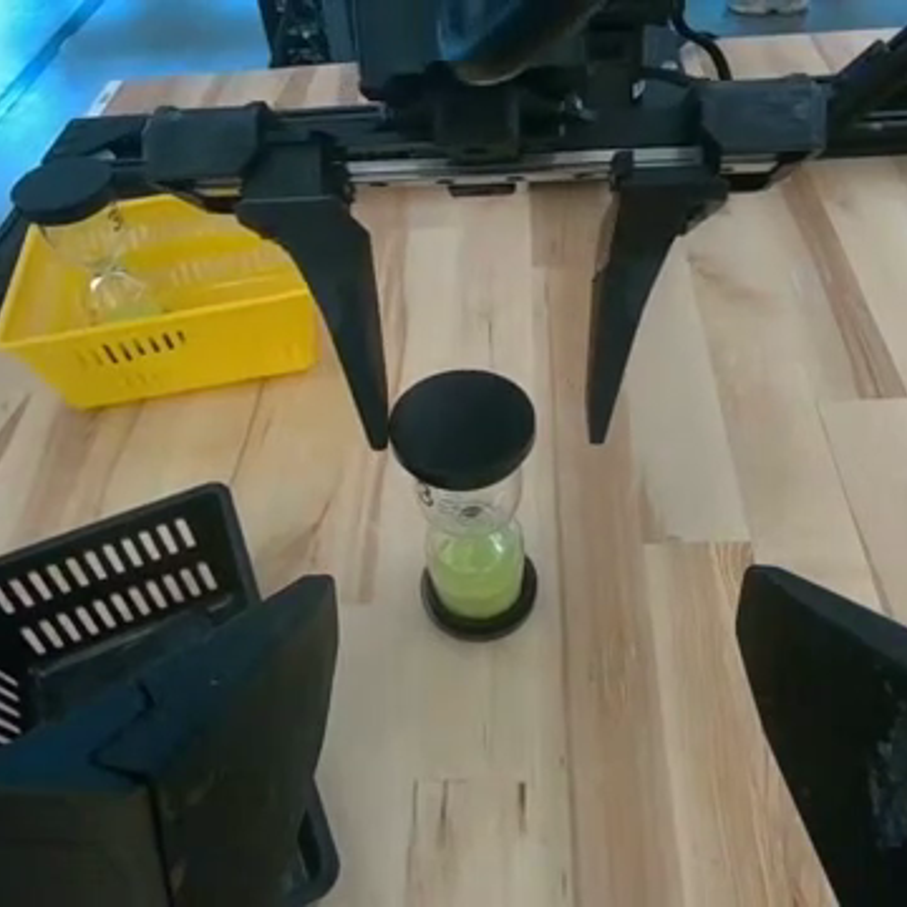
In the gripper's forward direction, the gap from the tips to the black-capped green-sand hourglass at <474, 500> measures 5.5 inches.
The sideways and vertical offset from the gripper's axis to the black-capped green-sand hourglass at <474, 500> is 0.4 inches left and 1.7 inches down.
